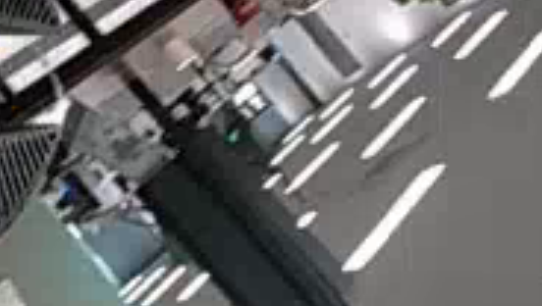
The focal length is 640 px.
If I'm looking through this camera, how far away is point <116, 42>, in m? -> 1.310 m.
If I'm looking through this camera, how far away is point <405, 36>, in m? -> 9.761 m.
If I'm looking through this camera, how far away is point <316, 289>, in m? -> 1.892 m.
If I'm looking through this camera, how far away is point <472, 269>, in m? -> 3.744 m.
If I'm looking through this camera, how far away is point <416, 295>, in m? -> 4.023 m.
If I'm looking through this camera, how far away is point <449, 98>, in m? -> 7.358 m.
